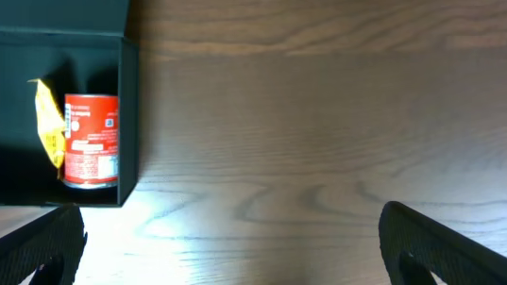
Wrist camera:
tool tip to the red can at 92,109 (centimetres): 27.3
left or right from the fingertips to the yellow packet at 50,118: left
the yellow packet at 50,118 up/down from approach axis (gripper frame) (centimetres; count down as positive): 7.7
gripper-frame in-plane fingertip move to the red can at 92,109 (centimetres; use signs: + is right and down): [-14.5, 6.0]
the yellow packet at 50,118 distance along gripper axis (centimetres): 23.9
